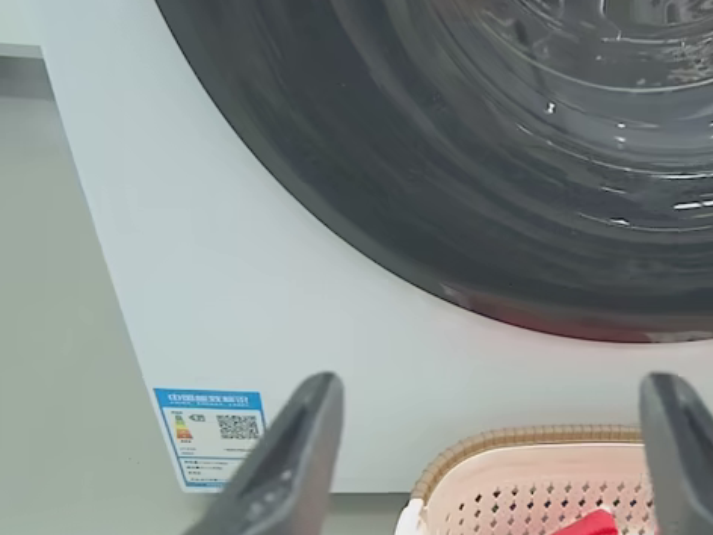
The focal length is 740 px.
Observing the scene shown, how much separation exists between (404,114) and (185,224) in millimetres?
148

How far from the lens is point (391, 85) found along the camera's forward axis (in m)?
0.371

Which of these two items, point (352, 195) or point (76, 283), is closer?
point (352, 195)

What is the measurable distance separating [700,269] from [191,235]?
293mm

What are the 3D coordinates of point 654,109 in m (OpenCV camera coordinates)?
(0.162, -0.087, 0.389)

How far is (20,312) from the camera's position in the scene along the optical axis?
839mm

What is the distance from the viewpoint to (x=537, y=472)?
0.472m

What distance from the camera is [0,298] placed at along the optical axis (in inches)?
33.85

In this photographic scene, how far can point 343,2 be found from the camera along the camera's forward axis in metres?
0.356

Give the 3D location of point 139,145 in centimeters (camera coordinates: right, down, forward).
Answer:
(-11.1, -6.2, 42.0)

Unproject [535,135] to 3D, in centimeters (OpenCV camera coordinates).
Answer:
(9.4, -7.0, 38.6)

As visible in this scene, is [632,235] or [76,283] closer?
[632,235]

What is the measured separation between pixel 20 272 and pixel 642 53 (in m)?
0.739

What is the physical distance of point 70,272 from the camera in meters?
0.897

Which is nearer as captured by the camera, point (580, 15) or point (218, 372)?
point (580, 15)

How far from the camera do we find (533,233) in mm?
395

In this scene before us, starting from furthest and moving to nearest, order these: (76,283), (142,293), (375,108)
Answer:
(76,283)
(142,293)
(375,108)

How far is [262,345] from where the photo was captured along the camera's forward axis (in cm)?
49.4

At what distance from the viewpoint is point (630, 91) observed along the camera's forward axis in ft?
1.279

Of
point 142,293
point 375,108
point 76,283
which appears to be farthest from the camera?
point 76,283

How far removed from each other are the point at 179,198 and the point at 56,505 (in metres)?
0.344

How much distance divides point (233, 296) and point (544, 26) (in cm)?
24.0

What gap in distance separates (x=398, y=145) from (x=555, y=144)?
0.083 metres
